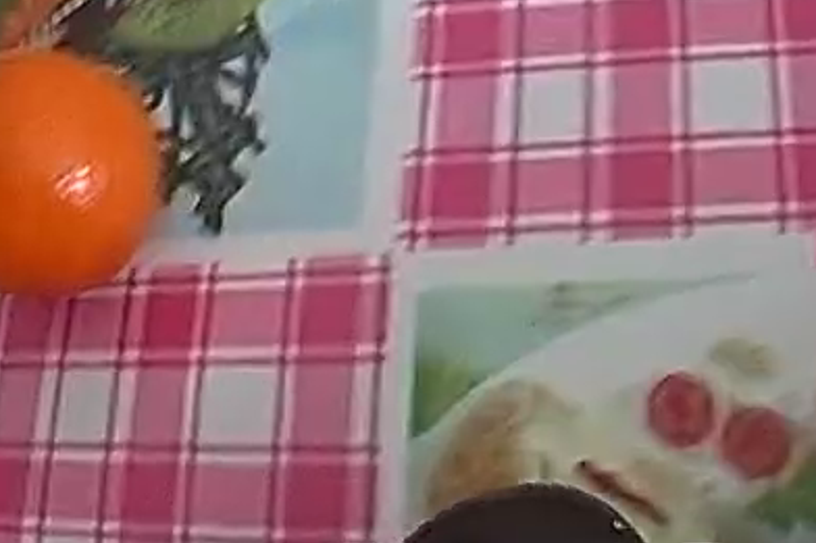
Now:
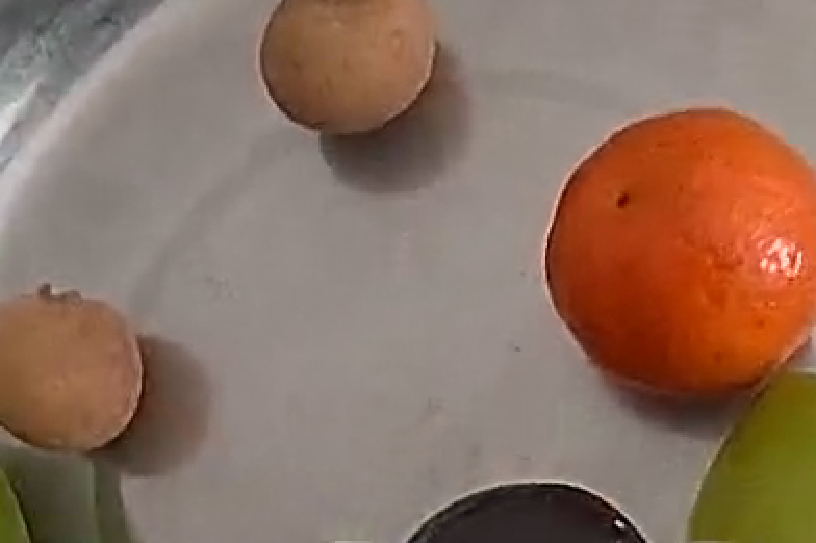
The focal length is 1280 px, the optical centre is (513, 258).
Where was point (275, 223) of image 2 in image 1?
out of view
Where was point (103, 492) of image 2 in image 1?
out of view
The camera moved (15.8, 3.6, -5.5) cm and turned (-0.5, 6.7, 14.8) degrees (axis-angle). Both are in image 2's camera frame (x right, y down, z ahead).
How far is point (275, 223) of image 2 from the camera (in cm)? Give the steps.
Match in image 1: out of view, so can't triangulate
Depth by eye ≈ 19.6 cm
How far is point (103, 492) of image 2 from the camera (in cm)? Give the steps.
Match in image 1: out of view, so can't triangulate
Depth by eye ≈ 18.8 cm
